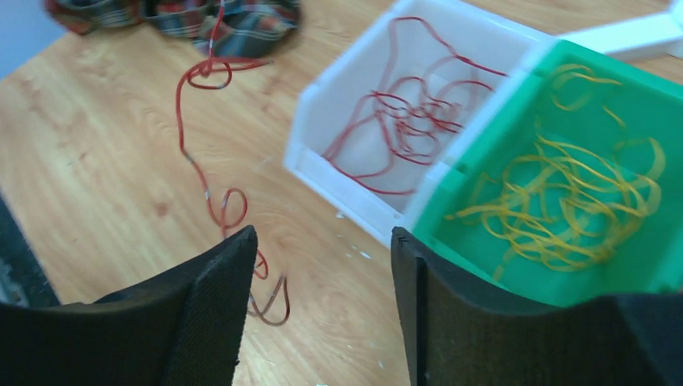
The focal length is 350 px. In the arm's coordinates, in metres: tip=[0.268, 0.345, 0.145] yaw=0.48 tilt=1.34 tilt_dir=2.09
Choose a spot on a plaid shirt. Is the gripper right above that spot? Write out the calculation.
Plaid shirt: pixel (259, 20)
Where the gripper would land: (359, 293)
Error right in the image ≈ -0.099 m
Error up in the image ≈ 0.285 m
Image right, in the arm's axes = (cos(yaw), sin(yaw)) = (cos(0.48), sin(0.48)) = (0.887, 0.462)
Image up, in the arm's axes = (-sin(yaw), cos(yaw)) = (-0.462, 0.887)
Move = error right × image right + error up × image up = -0.099 × (0.887, 0.462) + 0.285 × (-0.462, 0.887) = (-0.219, 0.207) m
New position = tip + move = (0.268, 0.345) + (-0.219, 0.207) = (0.049, 0.552) m
Distance to move = √((-0.219)² + 0.207²) = 0.301 m
Lined up (within 0.02 m)? 0.301 ≥ 0.02, so no
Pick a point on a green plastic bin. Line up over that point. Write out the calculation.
Green plastic bin: pixel (643, 269)
Where the gripper would land: (359, 293)
Error right in the image ≈ 0.161 m
Error up in the image ≈ -0.004 m
Image right, in the arm's axes = (cos(yaw), sin(yaw)) = (cos(0.48), sin(0.48)) = (0.887, 0.462)
Image up, in the arm's axes = (-sin(yaw), cos(yaw)) = (-0.462, 0.887)
Move = error right × image right + error up × image up = 0.161 × (0.887, 0.462) + (-0.004) × (-0.462, 0.887) = (0.145, 0.071) m
New position = tip + move = (0.268, 0.345) + (0.145, 0.071) = (0.413, 0.416) m
Distance to move = √(0.145² + 0.071²) = 0.161 m
Lined up to begin with (within 0.02 m)? 0.161 ≥ 0.02, so no
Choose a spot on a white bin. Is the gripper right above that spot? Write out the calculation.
White bin: pixel (501, 44)
Where the gripper would land: (359, 293)
Error right in the image ≈ 0.118 m
Error up in the image ≈ 0.164 m
Image right, in the arm's axes = (cos(yaw), sin(yaw)) = (cos(0.48), sin(0.48)) = (0.887, 0.462)
Image up, in the arm's axes = (-sin(yaw), cos(yaw)) = (-0.462, 0.887)
Move = error right × image right + error up × image up = 0.118 × (0.887, 0.462) + 0.164 × (-0.462, 0.887) = (0.029, 0.200) m
New position = tip + move = (0.268, 0.345) + (0.029, 0.200) = (0.297, 0.545) m
Distance to move = √(0.029² + 0.200²) = 0.202 m
Lined up (within 0.02 m)? 0.202 ≥ 0.02, so no
